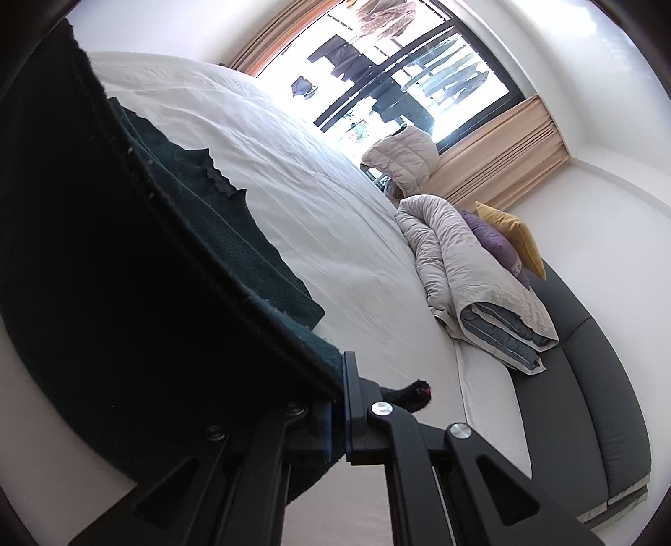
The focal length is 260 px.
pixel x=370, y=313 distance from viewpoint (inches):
20.3
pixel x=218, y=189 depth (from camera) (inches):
13.1
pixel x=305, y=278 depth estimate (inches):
15.7
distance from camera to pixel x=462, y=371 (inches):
32.2
